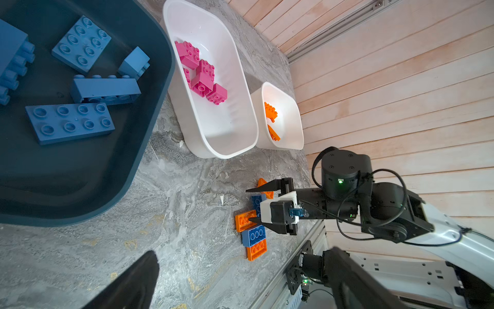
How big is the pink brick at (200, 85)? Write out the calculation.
Physical size ≈ 4.0 cm
Endpoints: (195, 92), (209, 76)
Apparent size = √((209 - 195)² + (92 - 76)²) = 21 px
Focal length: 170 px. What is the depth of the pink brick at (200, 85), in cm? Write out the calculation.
Distance = focal length · physical size / apparent size = 170 · 4.0 / 21 = 32.4 cm
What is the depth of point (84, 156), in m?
0.20
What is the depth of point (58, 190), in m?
0.18
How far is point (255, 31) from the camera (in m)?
0.59
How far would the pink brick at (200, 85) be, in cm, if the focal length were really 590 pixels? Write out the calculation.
Distance = focal length · physical size / apparent size = 590 · 4.0 / 21 = 112.4 cm
